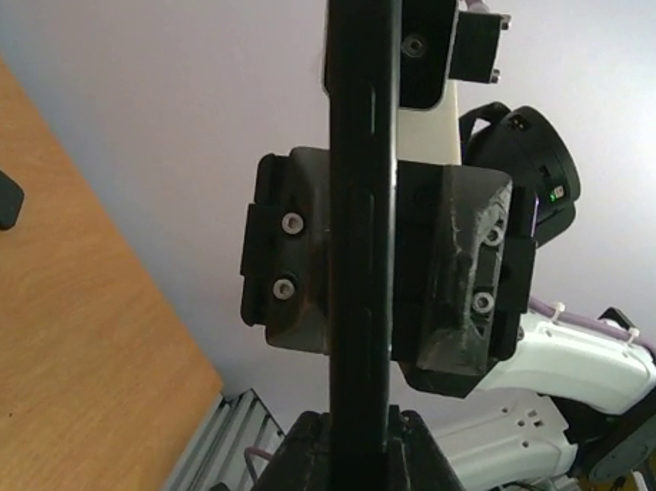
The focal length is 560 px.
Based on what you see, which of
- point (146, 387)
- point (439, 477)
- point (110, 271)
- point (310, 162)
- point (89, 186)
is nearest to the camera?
point (439, 477)

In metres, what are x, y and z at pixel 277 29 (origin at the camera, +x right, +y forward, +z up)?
(-0.061, 0.695, 0.269)

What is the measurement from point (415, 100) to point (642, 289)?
2.253 ft

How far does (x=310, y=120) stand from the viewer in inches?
27.97

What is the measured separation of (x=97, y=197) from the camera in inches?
28.76

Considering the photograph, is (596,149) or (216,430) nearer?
(216,430)

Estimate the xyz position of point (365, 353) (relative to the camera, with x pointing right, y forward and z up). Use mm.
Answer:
(5, 79, -15)

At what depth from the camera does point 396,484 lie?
70 mm

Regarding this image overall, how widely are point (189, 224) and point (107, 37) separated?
25.3 cm

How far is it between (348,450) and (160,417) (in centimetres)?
53.1

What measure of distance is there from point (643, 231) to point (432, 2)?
0.67 metres

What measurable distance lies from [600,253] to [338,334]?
0.74m

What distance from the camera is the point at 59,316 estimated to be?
510mm

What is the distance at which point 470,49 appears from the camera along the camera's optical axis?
0.18 meters

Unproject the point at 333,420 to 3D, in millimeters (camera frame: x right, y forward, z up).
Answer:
(1, 81, -25)

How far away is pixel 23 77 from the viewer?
0.72 meters

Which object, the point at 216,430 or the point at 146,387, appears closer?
the point at 146,387

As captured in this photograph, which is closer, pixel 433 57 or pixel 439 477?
pixel 439 477

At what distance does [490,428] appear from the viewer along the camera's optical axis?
468 mm

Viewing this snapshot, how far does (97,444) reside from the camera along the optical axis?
0.46 metres

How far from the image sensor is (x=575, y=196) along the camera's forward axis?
0.27 meters

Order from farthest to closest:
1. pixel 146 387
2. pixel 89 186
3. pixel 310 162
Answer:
1. pixel 89 186
2. pixel 146 387
3. pixel 310 162

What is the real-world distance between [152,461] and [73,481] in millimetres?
101
